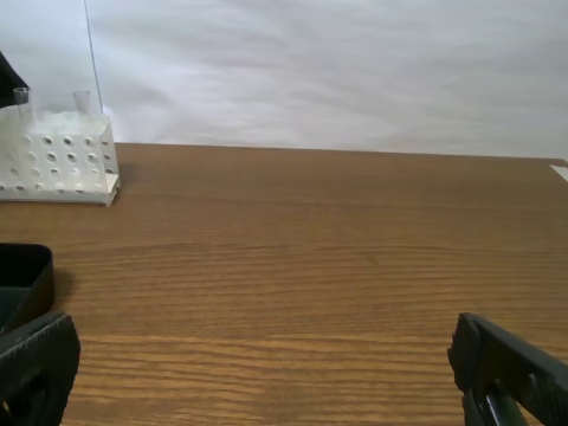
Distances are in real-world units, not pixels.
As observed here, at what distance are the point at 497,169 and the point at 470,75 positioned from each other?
15.7 centimetres

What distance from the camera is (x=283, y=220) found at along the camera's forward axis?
459 millimetres

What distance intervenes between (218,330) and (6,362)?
0.808ft

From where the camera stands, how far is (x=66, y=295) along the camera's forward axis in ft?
1.066

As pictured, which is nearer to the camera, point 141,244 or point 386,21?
point 141,244

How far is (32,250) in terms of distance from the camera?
308 mm

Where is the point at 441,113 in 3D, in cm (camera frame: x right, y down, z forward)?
(25.2, -16.0, 63.6)

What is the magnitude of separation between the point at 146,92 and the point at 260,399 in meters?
0.473

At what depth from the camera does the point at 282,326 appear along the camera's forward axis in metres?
0.320

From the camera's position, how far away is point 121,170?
52.6cm

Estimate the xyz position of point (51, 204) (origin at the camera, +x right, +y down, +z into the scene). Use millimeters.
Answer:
(-276, -11, 443)

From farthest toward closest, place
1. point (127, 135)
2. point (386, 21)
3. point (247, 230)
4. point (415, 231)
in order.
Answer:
point (127, 135), point (386, 21), point (415, 231), point (247, 230)

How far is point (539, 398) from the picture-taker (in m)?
0.071

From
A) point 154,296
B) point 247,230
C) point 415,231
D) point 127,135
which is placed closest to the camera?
point 154,296

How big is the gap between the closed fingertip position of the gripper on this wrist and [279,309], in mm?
244

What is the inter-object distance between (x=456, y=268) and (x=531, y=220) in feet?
0.585

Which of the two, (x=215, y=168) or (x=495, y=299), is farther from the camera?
(x=215, y=168)

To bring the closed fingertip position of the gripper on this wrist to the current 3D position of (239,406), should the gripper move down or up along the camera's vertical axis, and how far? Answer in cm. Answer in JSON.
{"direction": "down", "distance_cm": 9.9}

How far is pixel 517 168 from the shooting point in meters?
0.653

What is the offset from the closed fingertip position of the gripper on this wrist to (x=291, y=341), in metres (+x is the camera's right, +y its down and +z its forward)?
(0.011, 0.071, 0.209)

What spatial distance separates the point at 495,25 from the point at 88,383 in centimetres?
66.2

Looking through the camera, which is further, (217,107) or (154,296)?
(217,107)

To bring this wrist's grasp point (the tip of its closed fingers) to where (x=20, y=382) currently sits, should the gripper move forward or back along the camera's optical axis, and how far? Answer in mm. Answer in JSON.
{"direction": "back", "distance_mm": 24}

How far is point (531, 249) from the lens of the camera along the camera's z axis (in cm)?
45.6

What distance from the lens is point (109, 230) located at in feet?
1.349

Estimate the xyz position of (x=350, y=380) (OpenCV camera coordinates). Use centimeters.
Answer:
(4.8, 12.2, 28.4)

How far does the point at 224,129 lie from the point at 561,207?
49.6 cm
